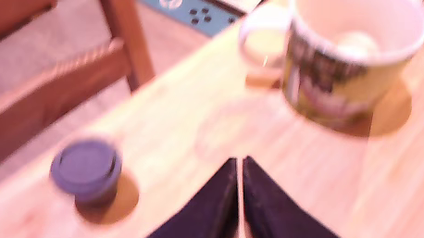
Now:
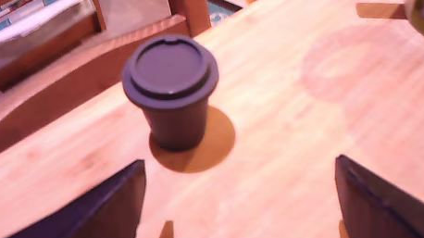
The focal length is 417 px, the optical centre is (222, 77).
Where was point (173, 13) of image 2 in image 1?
[113, 36]
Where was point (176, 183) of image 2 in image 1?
[93, 234]
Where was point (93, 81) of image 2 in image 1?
[39, 103]
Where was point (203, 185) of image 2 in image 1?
[112, 237]
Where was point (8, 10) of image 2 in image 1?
out of view
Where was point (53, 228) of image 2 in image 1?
on the gripper
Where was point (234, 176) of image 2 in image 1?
[135, 229]
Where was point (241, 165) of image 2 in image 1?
[141, 220]
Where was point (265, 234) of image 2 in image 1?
out of view
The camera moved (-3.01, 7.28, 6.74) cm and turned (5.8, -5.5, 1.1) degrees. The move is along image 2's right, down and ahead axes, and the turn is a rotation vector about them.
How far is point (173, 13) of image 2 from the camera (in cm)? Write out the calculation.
Match in image 1: (113, 36)
Lens distortion: small
With the camera's turn undone = (113, 36) rotated by (-5.8, 5.5, -1.1) degrees = (155, 80)
Parallax in y = 80 - 13 = 67 px
Pixels from centre = 80 - 77 = 3 px
Depth = (focal length * move down - pixels from centre * move ahead) / parallax = (417 * 7.28 - 3 * 6.74) / 67 = (3035.76 - 20.22) / 67 = 3015.54 / 67 = 45.0 cm
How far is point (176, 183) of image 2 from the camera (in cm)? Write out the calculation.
Match in image 1: (93, 234)
Lens distortion: small
With the camera's turn undone = (93, 234) rotated by (-5.8, 5.5, -1.1) degrees = (135, 282)
Parallax in y = 282 - 183 = 99 px
Pixels from centre = 282 - 77 = 205 px
Depth = (focal length * move down - pixels from centre * move ahead) / parallax = (417 * 7.28 - 205 * 6.74) / 99 = (3035.76 - 1381.7) / 99 = 1654.06 / 99 = 16.7 cm
